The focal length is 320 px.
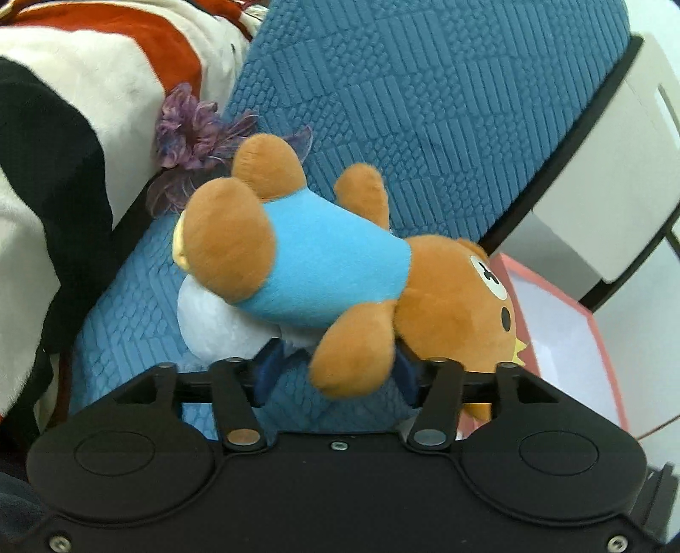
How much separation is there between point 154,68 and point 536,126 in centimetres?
39.5

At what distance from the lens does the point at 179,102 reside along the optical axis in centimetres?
25.5

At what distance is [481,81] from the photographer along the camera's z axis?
244 millimetres

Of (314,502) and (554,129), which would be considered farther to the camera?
(554,129)

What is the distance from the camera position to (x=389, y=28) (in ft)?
0.758

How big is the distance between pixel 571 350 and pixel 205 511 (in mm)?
574

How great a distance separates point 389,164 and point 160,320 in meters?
0.275

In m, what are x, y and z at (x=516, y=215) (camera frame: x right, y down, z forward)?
(0.201, -0.076, 0.322)

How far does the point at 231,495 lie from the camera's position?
0.146ft

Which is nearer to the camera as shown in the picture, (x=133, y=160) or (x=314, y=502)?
(x=314, y=502)

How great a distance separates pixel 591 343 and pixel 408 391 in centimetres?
52.9

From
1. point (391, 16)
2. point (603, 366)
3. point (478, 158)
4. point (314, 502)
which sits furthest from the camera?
point (603, 366)

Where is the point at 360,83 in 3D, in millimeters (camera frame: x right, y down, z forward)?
(18, -199, 272)

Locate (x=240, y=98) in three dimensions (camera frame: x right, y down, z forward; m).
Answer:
(-0.104, -0.186, 0.272)

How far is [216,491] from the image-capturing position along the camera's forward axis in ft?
0.148

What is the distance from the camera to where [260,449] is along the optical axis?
6.0cm

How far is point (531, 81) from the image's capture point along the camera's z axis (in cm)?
22.8

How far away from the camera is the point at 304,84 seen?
27.0cm

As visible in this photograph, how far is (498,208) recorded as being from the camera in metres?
0.314

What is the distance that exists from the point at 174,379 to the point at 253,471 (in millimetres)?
48

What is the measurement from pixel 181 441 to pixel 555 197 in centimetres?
46.7

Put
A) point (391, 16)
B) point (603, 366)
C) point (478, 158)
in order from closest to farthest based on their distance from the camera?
point (391, 16) < point (478, 158) < point (603, 366)
